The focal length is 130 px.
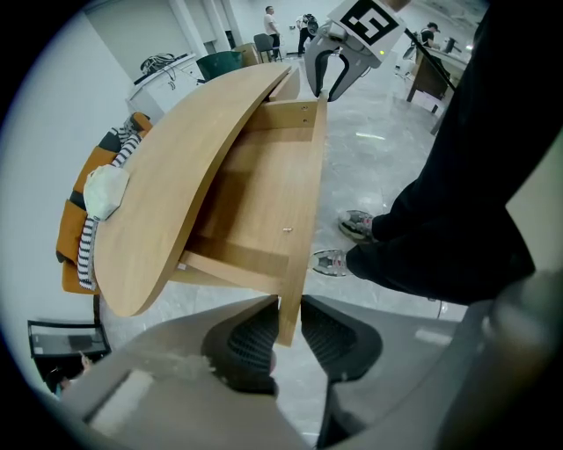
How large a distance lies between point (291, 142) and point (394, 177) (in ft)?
2.260

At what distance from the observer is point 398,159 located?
613mm

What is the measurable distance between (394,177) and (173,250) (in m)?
0.907

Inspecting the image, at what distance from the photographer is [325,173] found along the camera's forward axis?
631 mm

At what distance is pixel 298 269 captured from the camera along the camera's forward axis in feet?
0.358

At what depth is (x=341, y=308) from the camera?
0.076 m

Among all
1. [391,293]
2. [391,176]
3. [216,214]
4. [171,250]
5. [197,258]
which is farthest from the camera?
[391,176]

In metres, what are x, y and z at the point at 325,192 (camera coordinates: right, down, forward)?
(0.184, -0.171, 0.596)

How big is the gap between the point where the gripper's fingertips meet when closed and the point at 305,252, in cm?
3.5

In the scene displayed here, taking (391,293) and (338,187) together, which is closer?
(391,293)

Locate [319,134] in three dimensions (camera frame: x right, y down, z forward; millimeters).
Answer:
(41, -117, 139)

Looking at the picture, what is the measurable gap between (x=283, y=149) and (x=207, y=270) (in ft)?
0.763

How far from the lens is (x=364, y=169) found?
24.12 inches

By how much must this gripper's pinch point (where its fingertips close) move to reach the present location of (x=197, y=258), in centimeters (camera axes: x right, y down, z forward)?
(-11.0, -1.9, 2.5)

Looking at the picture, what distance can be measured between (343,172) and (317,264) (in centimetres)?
48.2

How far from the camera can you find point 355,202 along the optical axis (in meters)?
0.563

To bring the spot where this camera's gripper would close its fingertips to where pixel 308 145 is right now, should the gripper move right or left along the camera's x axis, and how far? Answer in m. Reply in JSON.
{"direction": "right", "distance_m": 0.034}

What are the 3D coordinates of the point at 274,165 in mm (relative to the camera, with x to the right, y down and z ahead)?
(-21, -111, 218)

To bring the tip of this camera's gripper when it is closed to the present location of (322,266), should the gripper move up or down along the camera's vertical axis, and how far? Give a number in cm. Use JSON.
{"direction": "down", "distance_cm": 8.1}

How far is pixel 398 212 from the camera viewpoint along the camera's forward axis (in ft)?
1.060

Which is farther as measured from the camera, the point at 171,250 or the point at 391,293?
the point at 391,293

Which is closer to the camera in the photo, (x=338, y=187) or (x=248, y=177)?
(x=248, y=177)

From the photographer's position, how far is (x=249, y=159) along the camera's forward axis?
23.6 centimetres

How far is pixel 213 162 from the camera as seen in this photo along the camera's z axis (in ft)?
0.474

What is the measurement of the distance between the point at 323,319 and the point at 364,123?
120.4 centimetres

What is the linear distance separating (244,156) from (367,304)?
62.9 centimetres

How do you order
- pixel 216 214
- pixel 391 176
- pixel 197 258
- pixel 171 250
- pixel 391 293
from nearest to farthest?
pixel 171 250, pixel 197 258, pixel 216 214, pixel 391 293, pixel 391 176
